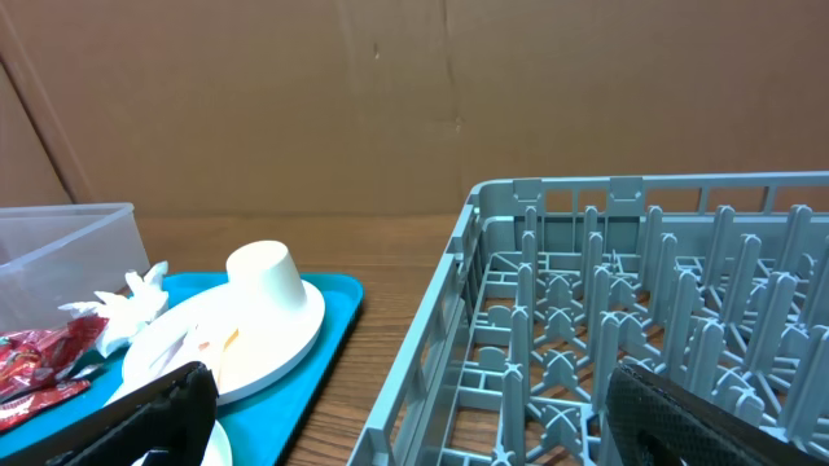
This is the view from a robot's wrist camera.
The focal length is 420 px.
The along-axis distance from the fingertips to the red wrapper at pixel (42, 354) works out to 222 millimeters.
